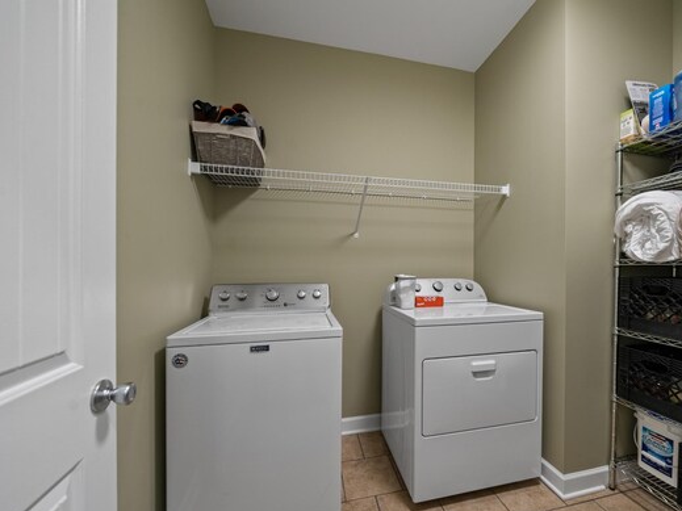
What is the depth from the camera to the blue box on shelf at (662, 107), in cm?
140.9
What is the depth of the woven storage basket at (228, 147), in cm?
152.1
